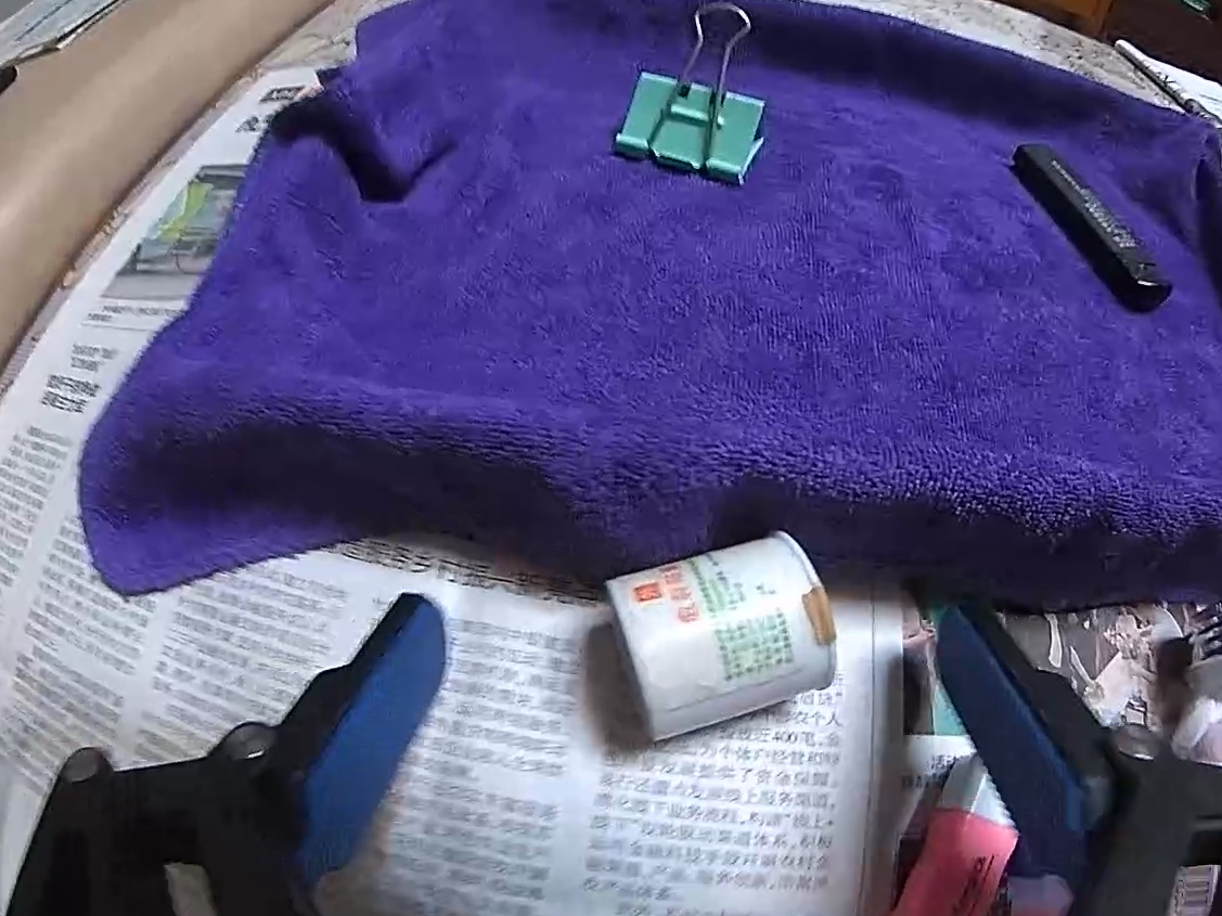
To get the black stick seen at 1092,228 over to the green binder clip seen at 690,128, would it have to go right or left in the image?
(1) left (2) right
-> (1) left
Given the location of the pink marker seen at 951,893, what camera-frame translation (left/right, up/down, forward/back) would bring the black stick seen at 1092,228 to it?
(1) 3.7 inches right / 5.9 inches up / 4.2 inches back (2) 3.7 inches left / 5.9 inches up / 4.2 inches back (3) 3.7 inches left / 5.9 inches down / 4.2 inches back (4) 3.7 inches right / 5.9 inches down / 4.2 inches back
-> (3) 3.7 inches left / 5.9 inches down / 4.2 inches back
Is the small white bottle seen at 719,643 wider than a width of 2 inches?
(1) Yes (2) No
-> (2) No
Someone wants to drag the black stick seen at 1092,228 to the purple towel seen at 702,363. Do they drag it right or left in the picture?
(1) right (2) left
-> (2) left
